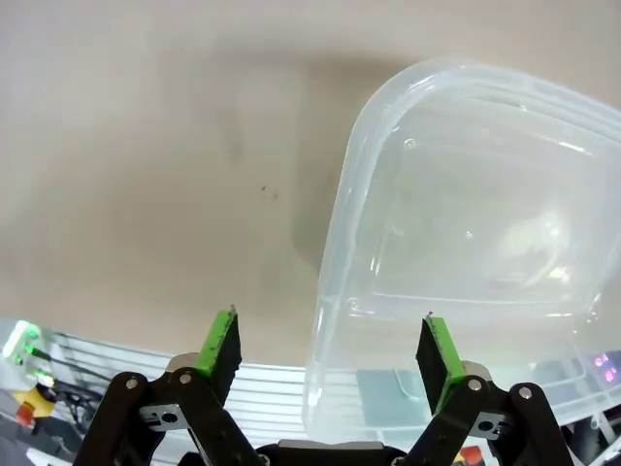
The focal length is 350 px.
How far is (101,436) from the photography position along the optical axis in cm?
7.1

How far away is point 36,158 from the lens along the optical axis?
0.187 meters

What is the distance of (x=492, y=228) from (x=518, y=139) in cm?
6.6

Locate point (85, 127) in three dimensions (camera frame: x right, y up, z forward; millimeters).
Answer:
(-140, 69, 181)

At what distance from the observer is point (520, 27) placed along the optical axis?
0.158 meters

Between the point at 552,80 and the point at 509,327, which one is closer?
the point at 552,80

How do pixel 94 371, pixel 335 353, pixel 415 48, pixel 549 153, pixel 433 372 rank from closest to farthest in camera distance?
pixel 433 372 → pixel 415 48 → pixel 549 153 → pixel 335 353 → pixel 94 371

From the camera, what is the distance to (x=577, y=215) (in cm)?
22.2

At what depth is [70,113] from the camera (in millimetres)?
175

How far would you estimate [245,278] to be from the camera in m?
0.239

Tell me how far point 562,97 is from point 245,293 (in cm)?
26.1

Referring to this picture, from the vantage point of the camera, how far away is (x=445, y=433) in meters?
0.076

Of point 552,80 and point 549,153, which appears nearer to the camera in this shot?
point 552,80

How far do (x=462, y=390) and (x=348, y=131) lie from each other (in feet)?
0.483

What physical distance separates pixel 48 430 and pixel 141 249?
2.420 feet

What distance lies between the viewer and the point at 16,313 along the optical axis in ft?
0.840

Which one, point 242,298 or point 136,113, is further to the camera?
point 242,298

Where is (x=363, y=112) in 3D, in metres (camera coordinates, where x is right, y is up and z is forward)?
(0.029, 0.070, 0.186)

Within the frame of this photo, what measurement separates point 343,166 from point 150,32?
13.7 cm

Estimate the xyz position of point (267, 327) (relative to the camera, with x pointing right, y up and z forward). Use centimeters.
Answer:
(-3.3, -6.9, 26.3)

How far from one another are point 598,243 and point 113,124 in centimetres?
38.4

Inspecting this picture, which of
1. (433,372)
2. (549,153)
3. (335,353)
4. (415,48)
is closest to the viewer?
(433,372)

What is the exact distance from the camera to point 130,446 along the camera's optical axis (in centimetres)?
7.6
